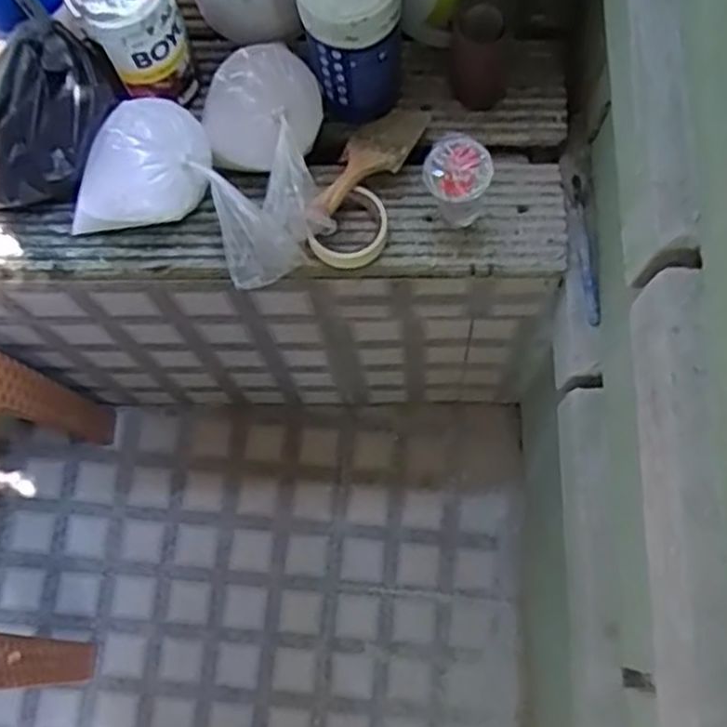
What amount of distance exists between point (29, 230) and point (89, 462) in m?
0.556

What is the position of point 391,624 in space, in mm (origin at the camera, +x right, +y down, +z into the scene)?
(51, 465, 1245)

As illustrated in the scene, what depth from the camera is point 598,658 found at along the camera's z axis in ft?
2.401

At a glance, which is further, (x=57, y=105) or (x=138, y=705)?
(x=138, y=705)

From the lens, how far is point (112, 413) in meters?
1.376

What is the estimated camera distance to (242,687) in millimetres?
1212

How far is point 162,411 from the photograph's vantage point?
1384 millimetres

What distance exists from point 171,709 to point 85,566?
295mm

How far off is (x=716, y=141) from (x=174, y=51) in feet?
1.898

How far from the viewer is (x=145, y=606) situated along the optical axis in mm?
1270

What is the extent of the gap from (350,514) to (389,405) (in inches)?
8.41

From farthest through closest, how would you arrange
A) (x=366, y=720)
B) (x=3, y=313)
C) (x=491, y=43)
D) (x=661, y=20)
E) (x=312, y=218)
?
(x=366, y=720) > (x=3, y=313) > (x=491, y=43) > (x=312, y=218) > (x=661, y=20)

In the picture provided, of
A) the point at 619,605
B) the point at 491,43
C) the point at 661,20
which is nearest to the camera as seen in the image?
the point at 661,20

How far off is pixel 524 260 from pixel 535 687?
2.416 ft

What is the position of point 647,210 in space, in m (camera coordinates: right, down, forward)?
(0.230, -0.119, 0.603)

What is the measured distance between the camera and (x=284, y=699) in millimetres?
1208

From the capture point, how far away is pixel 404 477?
134.6cm

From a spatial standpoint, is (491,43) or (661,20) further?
(491,43)

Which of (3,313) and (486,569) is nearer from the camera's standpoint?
(3,313)

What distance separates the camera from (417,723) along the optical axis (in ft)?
3.894

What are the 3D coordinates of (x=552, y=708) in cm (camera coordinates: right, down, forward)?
(31.8, 58.1, 114.9)

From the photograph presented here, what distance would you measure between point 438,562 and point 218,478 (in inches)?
16.88

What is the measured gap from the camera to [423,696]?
3.925 ft
